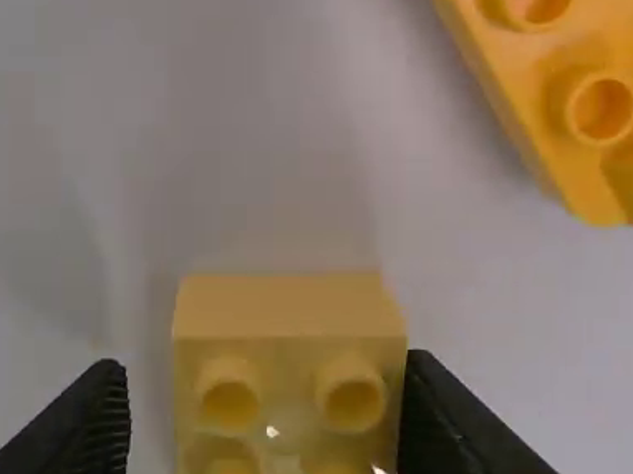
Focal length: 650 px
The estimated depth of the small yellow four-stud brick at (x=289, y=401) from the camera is three inches.
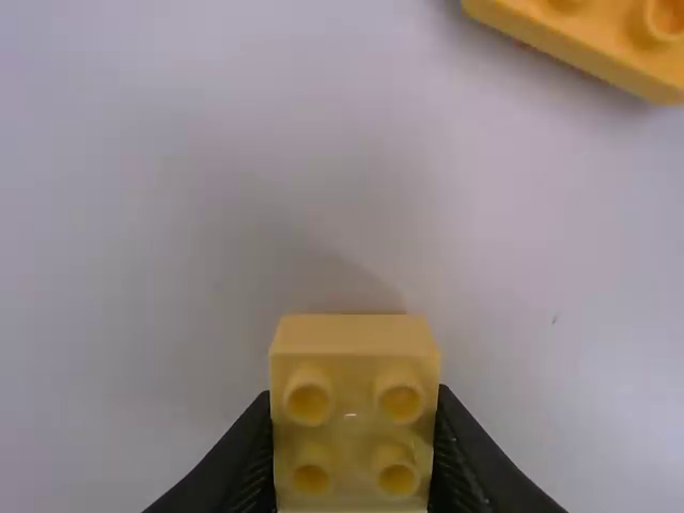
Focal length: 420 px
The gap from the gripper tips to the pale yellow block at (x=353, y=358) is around one inch.
